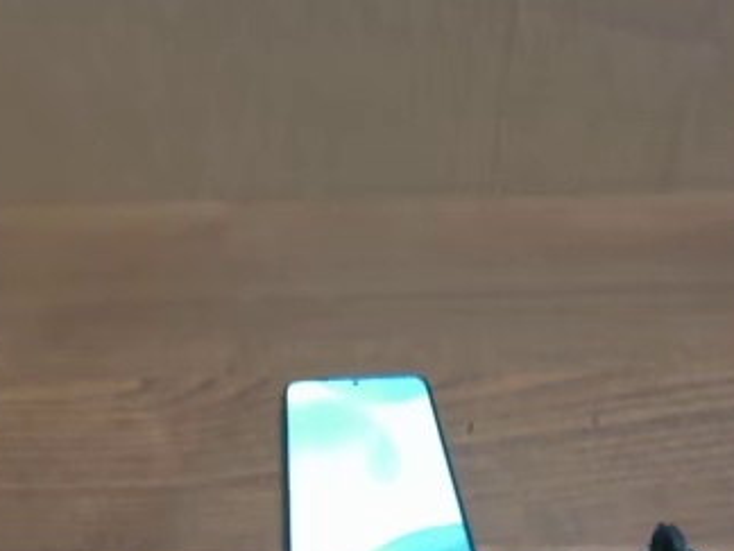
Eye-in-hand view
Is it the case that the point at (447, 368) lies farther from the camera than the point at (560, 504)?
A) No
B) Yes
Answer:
B)
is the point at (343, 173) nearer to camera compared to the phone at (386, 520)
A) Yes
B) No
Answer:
B)
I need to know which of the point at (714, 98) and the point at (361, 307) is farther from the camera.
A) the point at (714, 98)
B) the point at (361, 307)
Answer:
A)
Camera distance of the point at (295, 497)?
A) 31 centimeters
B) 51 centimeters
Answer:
A)
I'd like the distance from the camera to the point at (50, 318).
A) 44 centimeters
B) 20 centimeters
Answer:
A)
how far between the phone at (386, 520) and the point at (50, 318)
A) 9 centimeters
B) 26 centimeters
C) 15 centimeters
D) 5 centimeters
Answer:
B)
